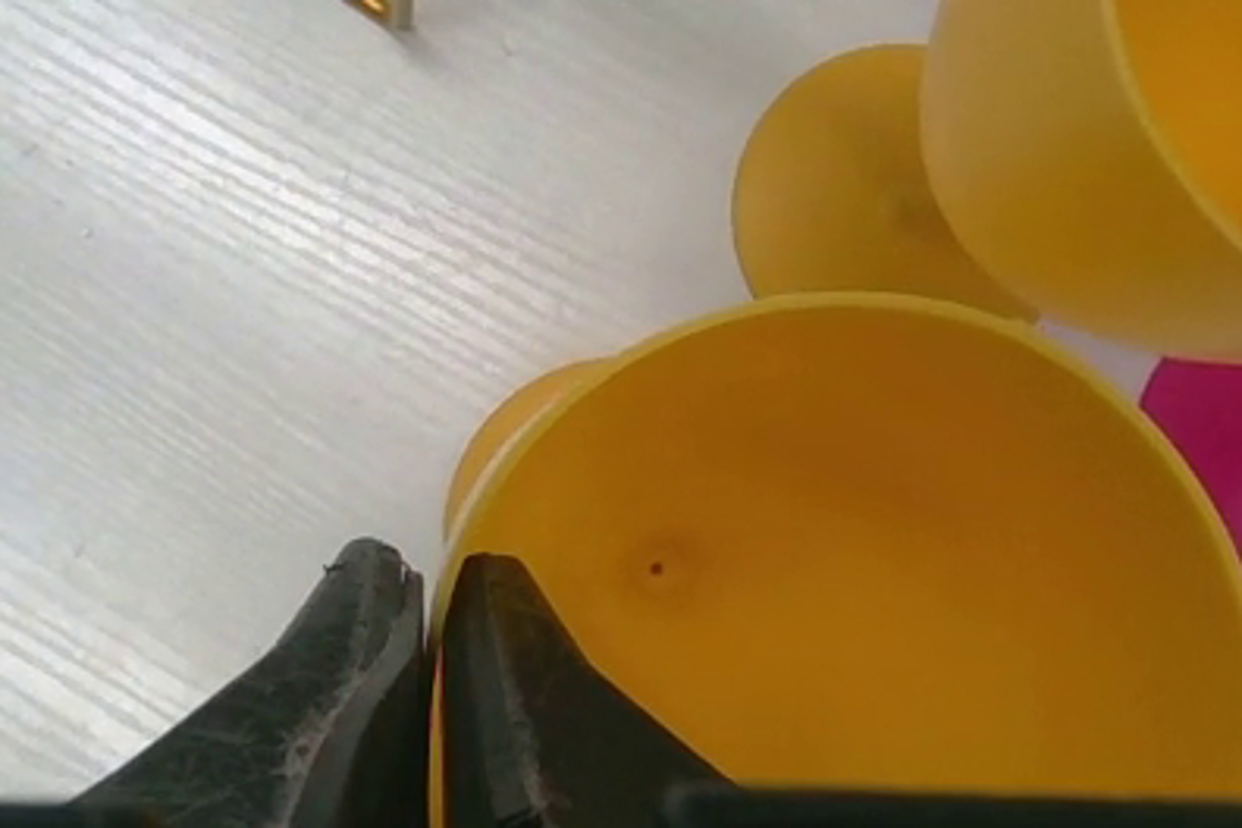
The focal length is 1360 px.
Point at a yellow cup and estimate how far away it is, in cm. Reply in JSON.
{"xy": [867, 537], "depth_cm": 17.0}
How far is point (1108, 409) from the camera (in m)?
0.13
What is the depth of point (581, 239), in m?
0.29
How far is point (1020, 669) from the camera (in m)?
0.16
